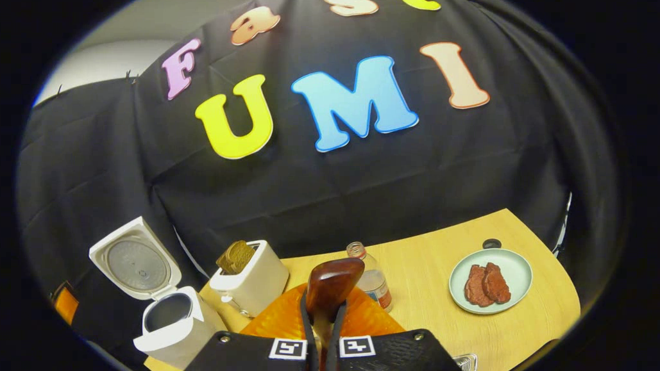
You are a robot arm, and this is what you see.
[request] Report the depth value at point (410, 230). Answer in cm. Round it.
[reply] 72cm
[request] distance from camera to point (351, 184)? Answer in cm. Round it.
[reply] 71cm
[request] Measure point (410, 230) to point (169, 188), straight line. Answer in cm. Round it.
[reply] 107cm
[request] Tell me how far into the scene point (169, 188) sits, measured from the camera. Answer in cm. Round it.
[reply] 76cm
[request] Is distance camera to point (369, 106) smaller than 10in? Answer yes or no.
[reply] No
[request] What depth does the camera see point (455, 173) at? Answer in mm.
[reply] 619mm
